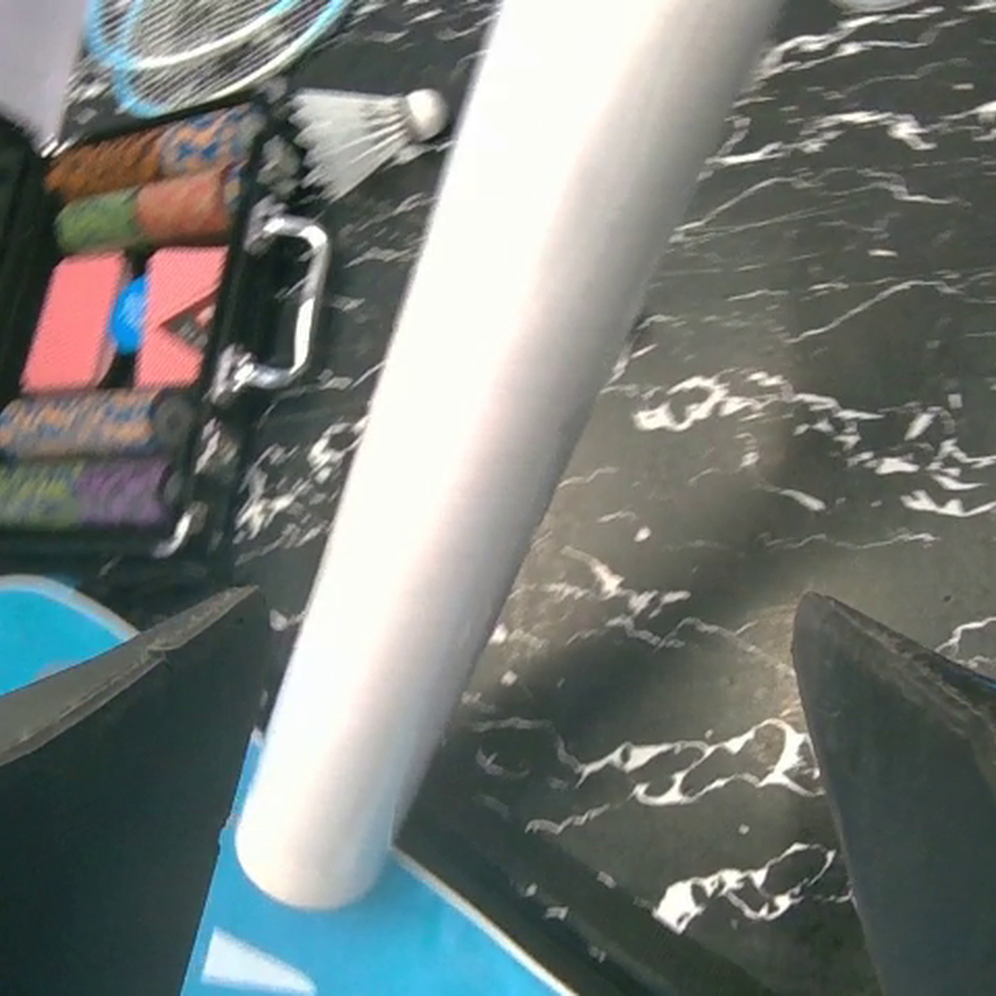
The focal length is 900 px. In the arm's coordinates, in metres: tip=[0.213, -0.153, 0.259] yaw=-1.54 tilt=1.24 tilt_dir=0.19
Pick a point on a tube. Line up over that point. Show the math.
Tube: at (611, 81)
Where the gripper would land: (795, 729)
Gap right in the image ≈ 0.010 m (measured parallel to the ground, though from here the point appears left of the landing spot)
Gap up in the image ≈ 0.124 m
Image right, in the arm's axes = (cos(yaw), sin(yaw)) = (cos(-1.54), sin(-1.54)) = (0.031, -1.000)
Image up, in the arm's axes = (-sin(yaw), cos(yaw)) = (1.000, 0.031)
Move = gap right × image right + gap up × image up = 0.010 × (0.031, -1.000) + 0.124 × (1.000, 0.031) = (0.124, -0.006) m
Goal = tip + move = (0.213, -0.153) + (0.124, -0.006) = (0.337, -0.159) m
Length of the move = √(0.124² + (-0.006)²) = 0.124 m
Lined up before moving (within 0.02 m)? 0.124 ≥ 0.02, so no
